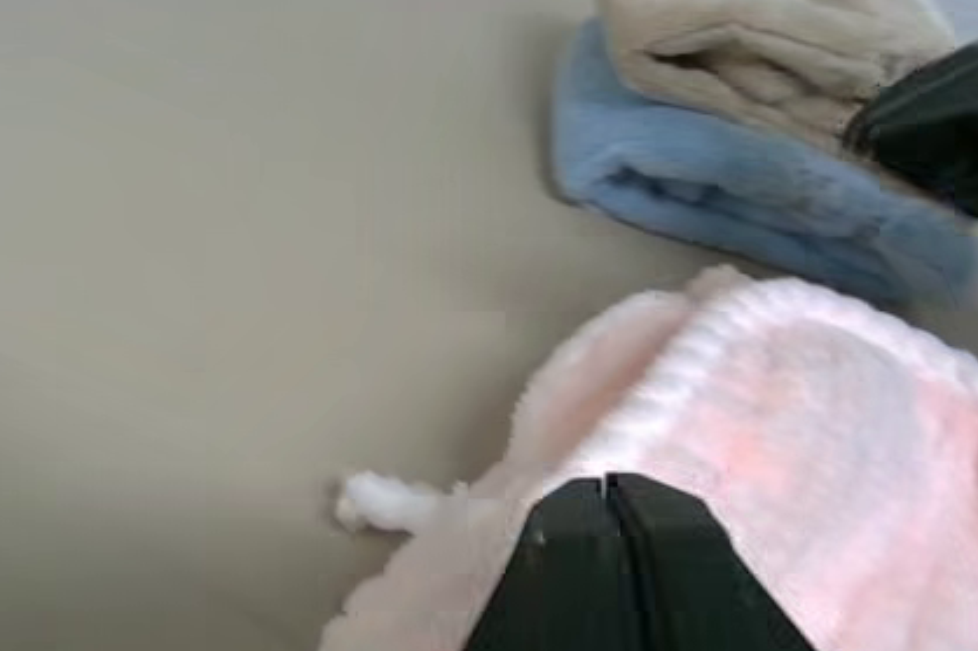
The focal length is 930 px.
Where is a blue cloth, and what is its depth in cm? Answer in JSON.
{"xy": [740, 197], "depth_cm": 30.6}
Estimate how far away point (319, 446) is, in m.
0.196
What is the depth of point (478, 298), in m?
0.256
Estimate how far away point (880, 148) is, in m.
0.169
